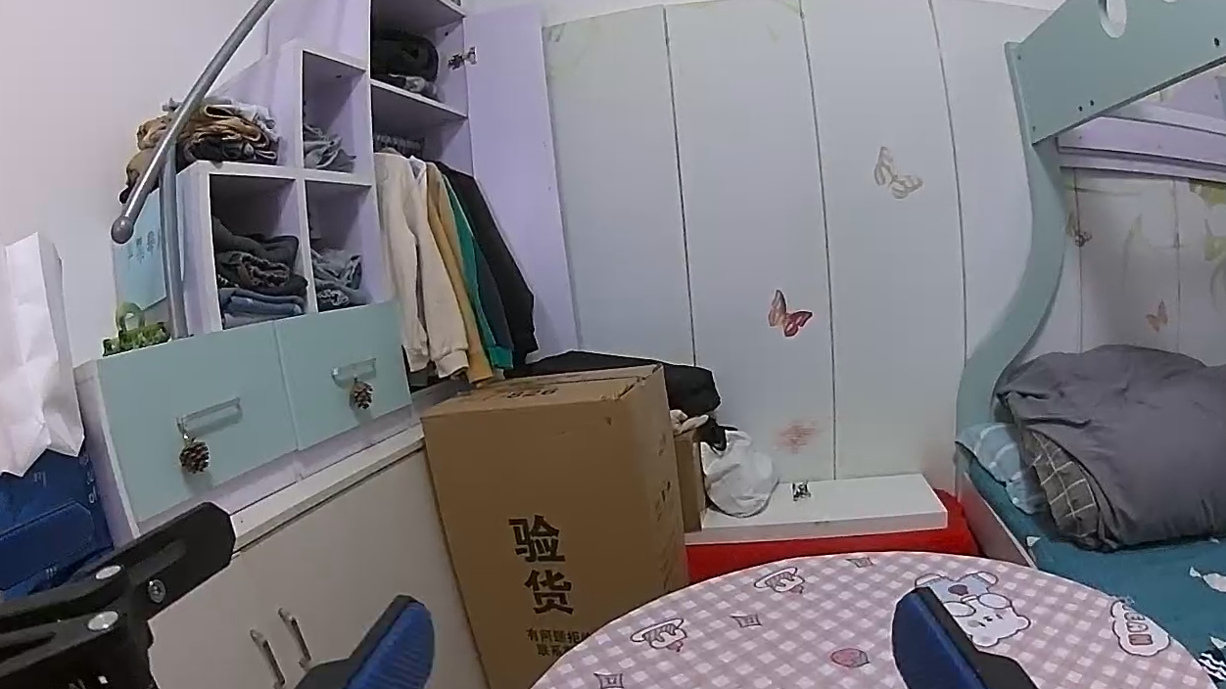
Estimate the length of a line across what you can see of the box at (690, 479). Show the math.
Actual span ≈ 25.1 cm
Endpoints: (685, 432), (696, 530)
Span in pixels = √((696 − 685)² + (530 − 432)²) = 99 px
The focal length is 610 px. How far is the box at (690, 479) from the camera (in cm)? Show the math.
Depth = focal length × actual span ÷ span in pixels = 610 × 25.1 ÷ 99 = 154.7 cm
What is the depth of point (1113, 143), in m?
1.278
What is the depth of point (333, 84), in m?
1.114
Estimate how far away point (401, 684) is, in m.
0.094
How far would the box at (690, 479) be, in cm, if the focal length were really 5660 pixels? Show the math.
Depth = focal length × actual span ÷ span in pixels = 5660 × 25.1 ÷ 99 = 1435.0 cm
